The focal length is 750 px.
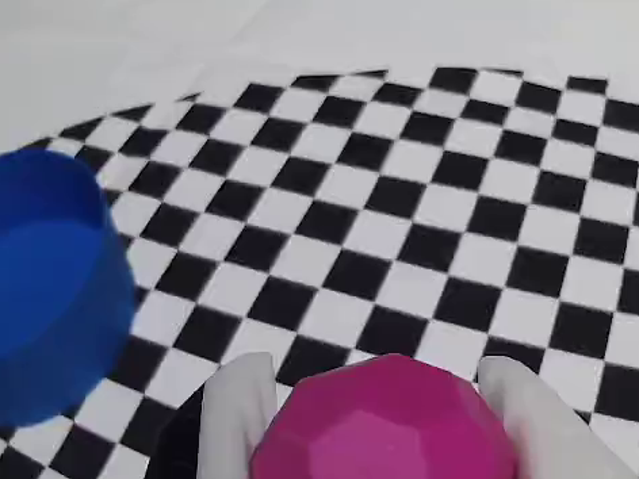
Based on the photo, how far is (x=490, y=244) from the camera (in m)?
0.264

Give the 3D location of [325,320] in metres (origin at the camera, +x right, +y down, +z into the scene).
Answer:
(0.002, 0.027, 0.251)

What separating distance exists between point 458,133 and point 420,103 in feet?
0.085

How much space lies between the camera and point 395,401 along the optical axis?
87mm

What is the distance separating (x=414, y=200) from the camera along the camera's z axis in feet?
0.926

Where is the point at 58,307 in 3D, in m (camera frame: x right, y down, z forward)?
(-0.102, 0.026, 0.267)

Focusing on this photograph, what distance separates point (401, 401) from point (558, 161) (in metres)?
0.223

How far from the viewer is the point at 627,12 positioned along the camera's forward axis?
0.357m

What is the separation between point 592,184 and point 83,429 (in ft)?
0.695

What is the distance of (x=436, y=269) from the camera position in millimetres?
259

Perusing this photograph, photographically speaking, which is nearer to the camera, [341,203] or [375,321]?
[375,321]

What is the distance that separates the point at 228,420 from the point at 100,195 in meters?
0.170

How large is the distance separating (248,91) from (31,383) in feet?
0.586

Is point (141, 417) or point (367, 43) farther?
point (367, 43)

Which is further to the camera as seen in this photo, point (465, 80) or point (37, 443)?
point (465, 80)

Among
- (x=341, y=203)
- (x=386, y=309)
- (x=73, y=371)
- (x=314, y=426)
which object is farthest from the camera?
(x=341, y=203)

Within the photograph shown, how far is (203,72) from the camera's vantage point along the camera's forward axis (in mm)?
357

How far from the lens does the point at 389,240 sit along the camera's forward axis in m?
0.271

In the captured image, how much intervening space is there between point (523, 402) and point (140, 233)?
22.1 centimetres

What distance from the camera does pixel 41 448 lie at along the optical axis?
22.8 cm

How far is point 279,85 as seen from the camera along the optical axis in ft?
1.116

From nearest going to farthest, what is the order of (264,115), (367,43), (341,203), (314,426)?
(314,426) < (341,203) < (264,115) < (367,43)

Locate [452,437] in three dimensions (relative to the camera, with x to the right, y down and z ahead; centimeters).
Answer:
(1.5, 2.3, 8.3)
